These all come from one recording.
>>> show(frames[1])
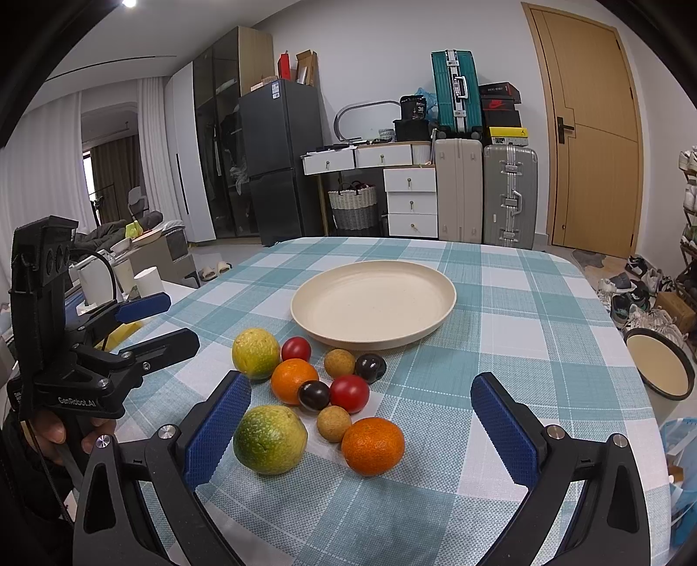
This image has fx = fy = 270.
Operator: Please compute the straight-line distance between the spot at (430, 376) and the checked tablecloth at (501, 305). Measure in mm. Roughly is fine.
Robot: 162 millimeters
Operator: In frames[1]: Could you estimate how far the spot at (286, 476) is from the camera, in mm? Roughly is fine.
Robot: 153 millimeters
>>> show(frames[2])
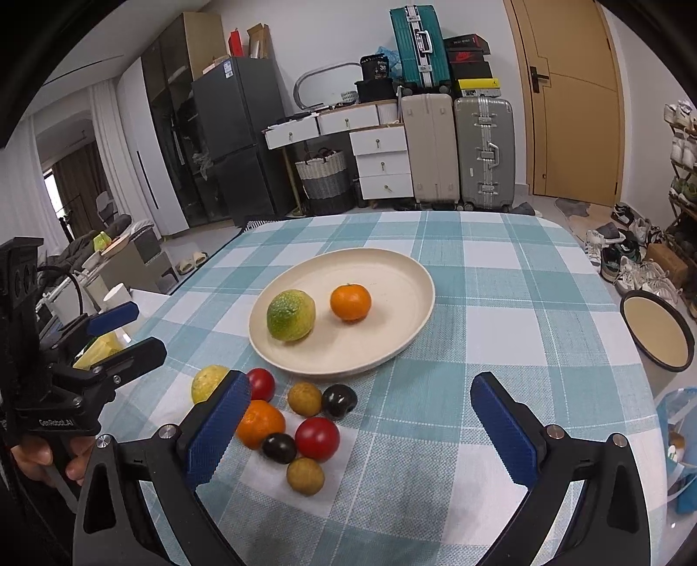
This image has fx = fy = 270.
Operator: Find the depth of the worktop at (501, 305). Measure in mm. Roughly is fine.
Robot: 260 millimeters
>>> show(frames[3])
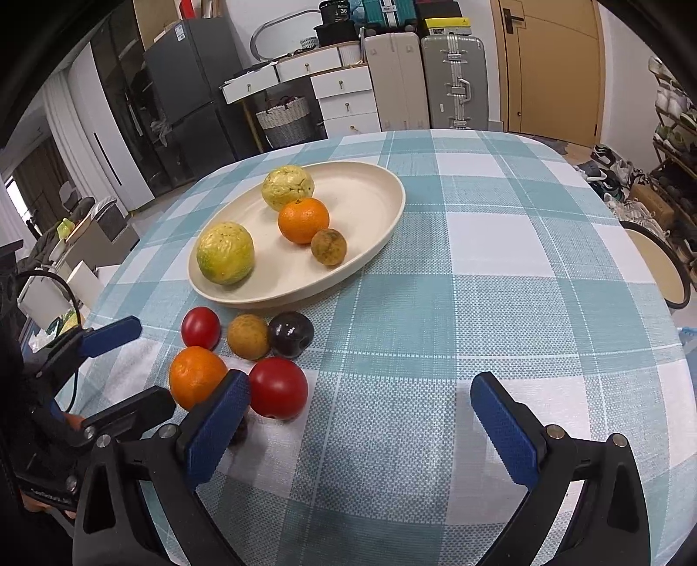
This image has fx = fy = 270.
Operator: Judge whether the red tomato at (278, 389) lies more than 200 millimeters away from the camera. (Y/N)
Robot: N
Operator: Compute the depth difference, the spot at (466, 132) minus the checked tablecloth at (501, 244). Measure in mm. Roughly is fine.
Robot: 172 millimeters
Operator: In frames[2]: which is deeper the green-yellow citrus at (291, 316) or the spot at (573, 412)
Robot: The green-yellow citrus at (291, 316)
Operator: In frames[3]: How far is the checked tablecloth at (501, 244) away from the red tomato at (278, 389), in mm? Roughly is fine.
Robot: 183 millimeters
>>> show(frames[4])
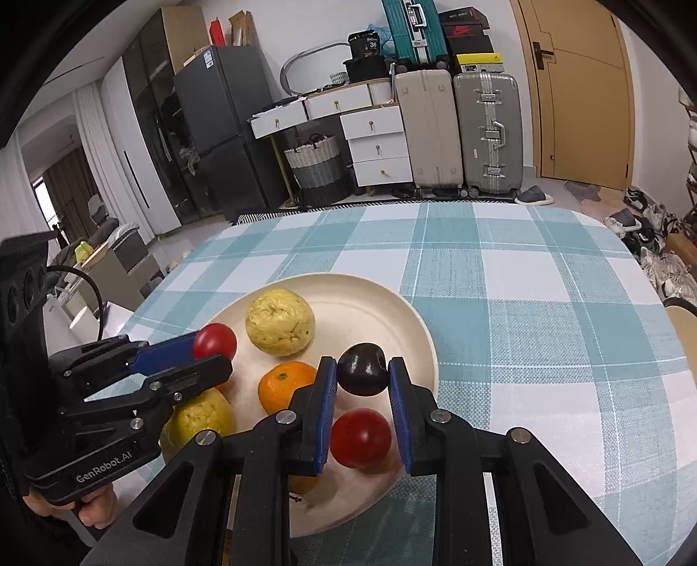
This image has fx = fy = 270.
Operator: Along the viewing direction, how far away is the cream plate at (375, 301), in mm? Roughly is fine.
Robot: 202 millimeters
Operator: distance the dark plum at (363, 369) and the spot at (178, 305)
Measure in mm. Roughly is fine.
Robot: 322 millimeters
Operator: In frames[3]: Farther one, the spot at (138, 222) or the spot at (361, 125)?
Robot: The spot at (138, 222)
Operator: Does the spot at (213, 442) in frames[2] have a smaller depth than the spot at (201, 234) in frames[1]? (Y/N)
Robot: Y
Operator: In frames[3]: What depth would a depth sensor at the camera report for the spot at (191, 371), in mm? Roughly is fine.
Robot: 126 millimeters
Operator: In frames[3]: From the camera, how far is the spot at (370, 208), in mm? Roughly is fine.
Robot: 231 millimeters
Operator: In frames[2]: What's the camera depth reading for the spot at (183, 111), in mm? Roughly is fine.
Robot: 1763 millimeters
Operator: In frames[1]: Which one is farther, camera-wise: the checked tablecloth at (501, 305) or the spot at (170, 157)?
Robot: The spot at (170, 157)
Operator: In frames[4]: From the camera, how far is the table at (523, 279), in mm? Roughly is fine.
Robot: 206 millimeters
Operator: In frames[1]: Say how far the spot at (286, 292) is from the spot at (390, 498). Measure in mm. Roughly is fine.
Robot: 338 millimeters
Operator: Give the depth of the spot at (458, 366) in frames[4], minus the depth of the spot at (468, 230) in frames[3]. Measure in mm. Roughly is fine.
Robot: -34 millimeters
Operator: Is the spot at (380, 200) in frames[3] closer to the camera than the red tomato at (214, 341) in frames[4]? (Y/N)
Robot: N
